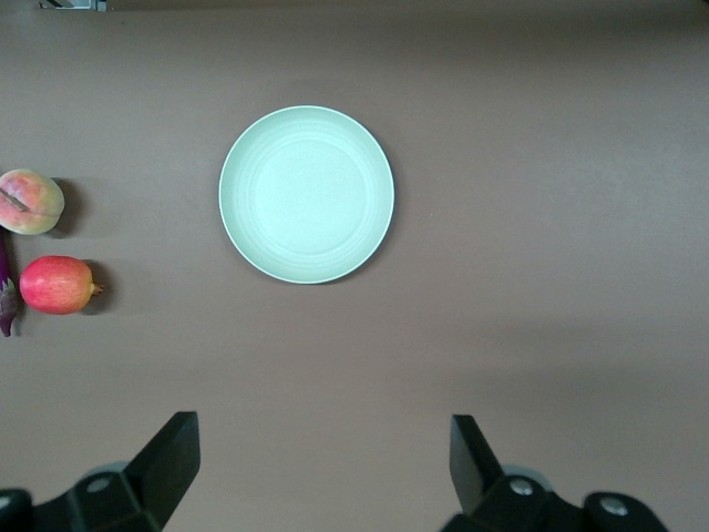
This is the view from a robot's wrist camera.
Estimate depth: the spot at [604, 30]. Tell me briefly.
In camera coordinates, the spot at [604, 30] has a depth of 541 millimeters.
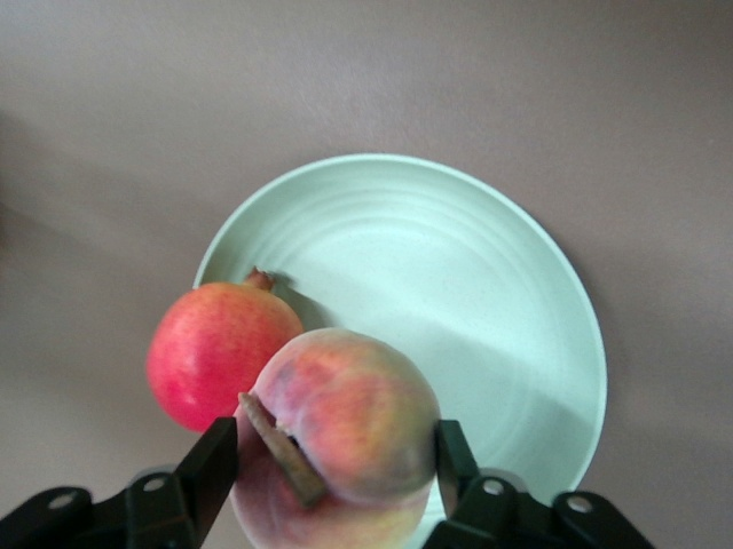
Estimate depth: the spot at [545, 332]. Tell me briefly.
In camera coordinates, the spot at [545, 332] has a depth of 224 millimeters.
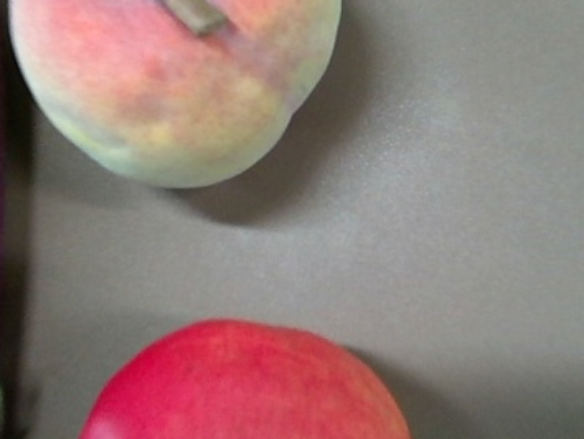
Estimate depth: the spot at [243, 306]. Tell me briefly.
In camera coordinates, the spot at [243, 306] has a depth of 191 millimeters.
